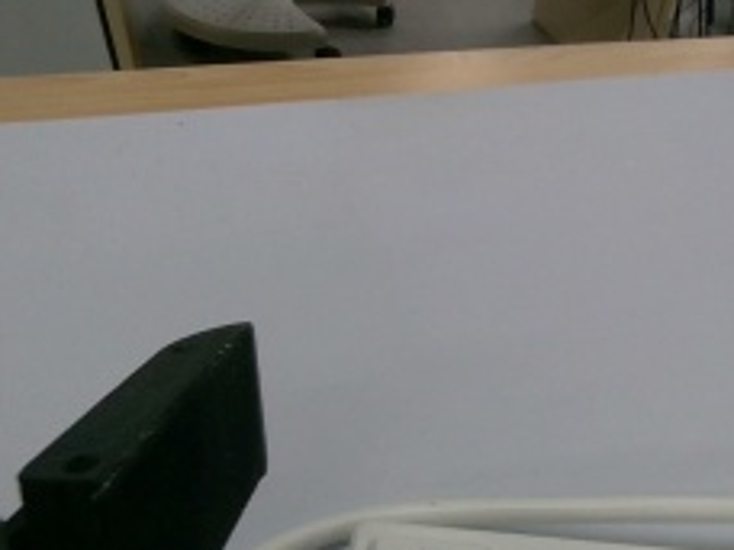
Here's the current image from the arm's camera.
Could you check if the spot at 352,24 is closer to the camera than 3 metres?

Yep

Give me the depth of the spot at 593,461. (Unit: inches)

Approximately 8.2 inches

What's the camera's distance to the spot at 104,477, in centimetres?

Approximately 6.7 centimetres

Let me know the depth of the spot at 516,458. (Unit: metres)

Approximately 0.209 metres

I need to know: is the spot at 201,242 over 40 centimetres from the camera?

Nope

